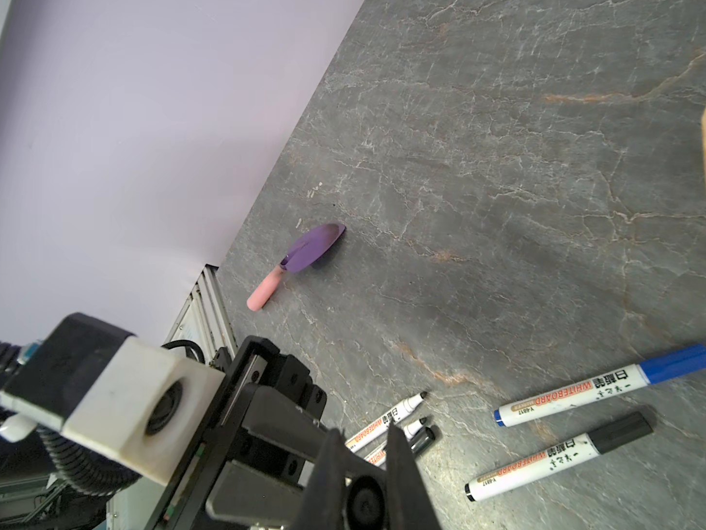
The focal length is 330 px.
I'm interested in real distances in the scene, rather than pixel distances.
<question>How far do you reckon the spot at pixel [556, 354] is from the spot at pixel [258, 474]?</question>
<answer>Roughly 0.225 m.</answer>
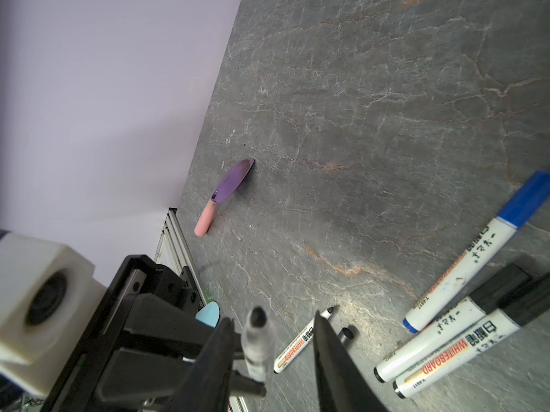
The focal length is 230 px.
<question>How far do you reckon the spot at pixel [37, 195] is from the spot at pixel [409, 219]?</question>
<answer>Roughly 0.720 m.</answer>
